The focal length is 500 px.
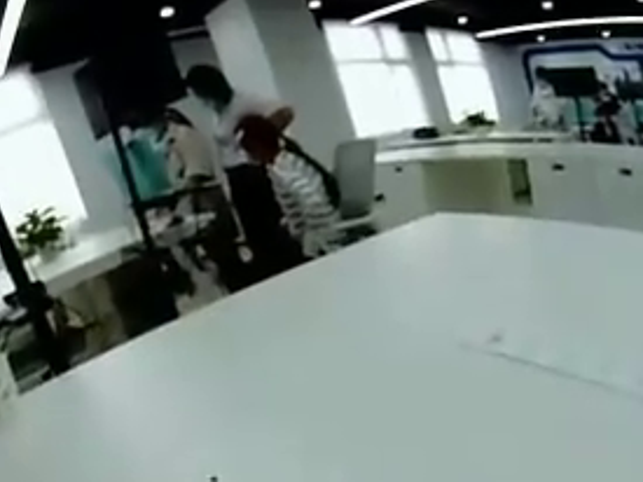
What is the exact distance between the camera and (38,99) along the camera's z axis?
3756mm

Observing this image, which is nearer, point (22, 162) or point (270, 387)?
point (270, 387)

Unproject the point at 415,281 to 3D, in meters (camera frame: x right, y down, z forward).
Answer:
(0.136, 0.054, 0.715)

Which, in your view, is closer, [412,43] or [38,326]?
[38,326]

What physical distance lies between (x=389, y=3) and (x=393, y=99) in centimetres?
116.8

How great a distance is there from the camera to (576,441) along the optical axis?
0.313m

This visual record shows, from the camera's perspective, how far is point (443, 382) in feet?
1.402

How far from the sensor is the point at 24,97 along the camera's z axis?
3676mm

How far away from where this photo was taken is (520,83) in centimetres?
693.7

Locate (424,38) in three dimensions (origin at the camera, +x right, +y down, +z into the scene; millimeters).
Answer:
(1459, -2769, 6160)

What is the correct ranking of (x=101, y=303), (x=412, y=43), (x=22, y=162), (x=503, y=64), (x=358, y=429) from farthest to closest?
(x=503, y=64) → (x=412, y=43) → (x=22, y=162) → (x=101, y=303) → (x=358, y=429)

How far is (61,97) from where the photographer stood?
389.5cm

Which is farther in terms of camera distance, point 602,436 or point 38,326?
point 38,326

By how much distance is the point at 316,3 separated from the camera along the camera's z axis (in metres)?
4.756

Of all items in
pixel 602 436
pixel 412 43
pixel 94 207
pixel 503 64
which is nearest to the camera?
pixel 602 436

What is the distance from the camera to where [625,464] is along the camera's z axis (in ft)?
0.909

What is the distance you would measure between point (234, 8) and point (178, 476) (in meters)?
4.088

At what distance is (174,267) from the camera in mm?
2348

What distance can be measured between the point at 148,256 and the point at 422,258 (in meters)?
1.345

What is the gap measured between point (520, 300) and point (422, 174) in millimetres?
2527

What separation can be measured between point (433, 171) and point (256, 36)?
1.771m

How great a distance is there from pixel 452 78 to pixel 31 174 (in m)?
5.105

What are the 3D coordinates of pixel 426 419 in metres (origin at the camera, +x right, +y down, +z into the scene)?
(0.089, 0.137, 0.374)
